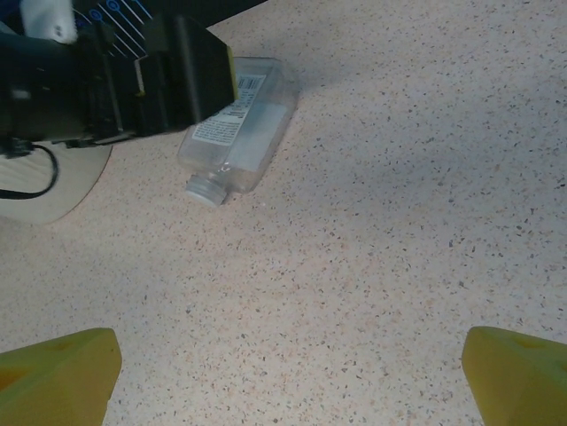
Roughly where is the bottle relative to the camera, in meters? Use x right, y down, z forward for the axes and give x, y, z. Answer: -0.055, -0.063, 0.334
